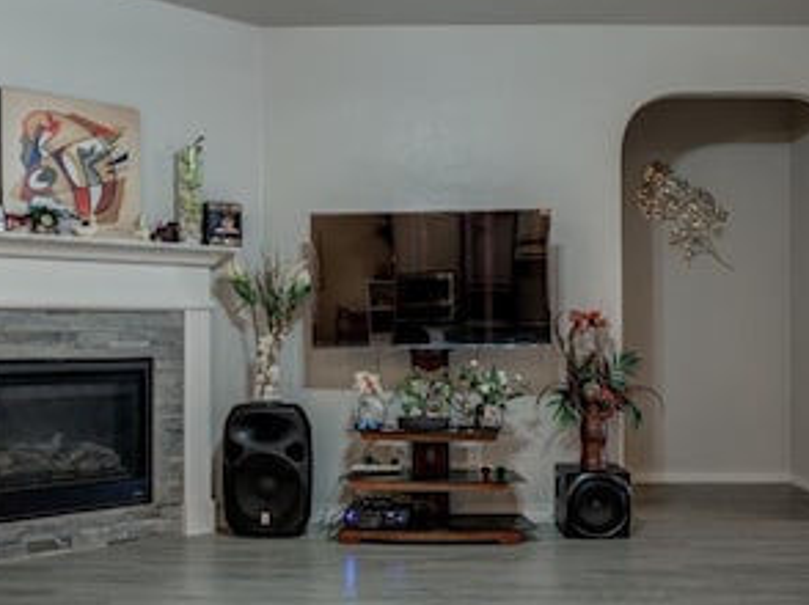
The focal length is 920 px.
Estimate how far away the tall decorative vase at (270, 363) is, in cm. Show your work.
Edge pixels: (273, 334), (264, 400)
Actual size: about 34.0 cm
Apparent size = sqrt((273 - 264)^2 + (400 - 334)^2) = 67 px
Distance = focal length * actual size / apparent size = 920 * 34.0 / 67 = 466.9 cm
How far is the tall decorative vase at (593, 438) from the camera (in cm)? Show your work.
Edge pixels: (596, 406), (591, 470)
Actual size: about 32.4 cm
Apparent size = sqrt((596 - 591)^2 + (470 - 406)^2) = 64 px
Distance = focal length * actual size / apparent size = 920 * 32.4 / 64 = 465.8 cm
